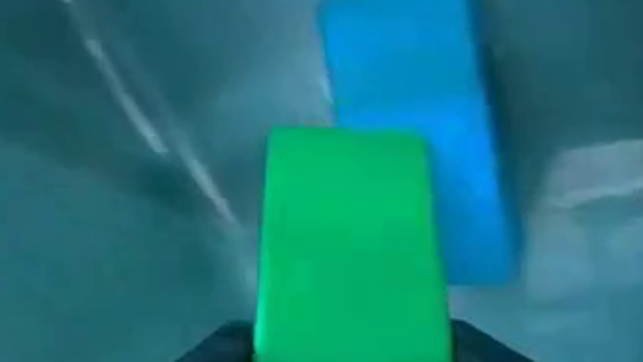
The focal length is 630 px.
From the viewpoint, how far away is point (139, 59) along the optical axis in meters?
0.150

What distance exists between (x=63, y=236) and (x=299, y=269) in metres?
0.062

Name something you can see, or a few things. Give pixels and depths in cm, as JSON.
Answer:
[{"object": "blue block", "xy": [421, 109], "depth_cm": 11.8}, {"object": "green block", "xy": [351, 308], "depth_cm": 9.5}]

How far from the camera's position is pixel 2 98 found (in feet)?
0.417

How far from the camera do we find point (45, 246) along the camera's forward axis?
0.128 m

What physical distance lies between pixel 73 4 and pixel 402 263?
0.319ft

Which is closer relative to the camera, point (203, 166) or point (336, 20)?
point (336, 20)

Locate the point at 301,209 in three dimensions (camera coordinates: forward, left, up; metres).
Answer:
(0.106, 0.004, -0.005)

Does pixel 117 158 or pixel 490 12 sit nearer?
pixel 490 12

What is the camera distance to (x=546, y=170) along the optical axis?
13.5 centimetres

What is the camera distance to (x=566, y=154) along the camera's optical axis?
5.23 inches

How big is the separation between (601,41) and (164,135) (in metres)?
0.098

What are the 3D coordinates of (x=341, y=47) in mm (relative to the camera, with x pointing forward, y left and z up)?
(123, -4, 25)

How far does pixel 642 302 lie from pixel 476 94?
0.217 ft

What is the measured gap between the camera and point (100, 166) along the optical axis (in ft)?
0.472

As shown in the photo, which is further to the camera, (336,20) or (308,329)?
(336,20)

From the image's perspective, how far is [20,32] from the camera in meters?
0.132

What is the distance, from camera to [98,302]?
134 millimetres
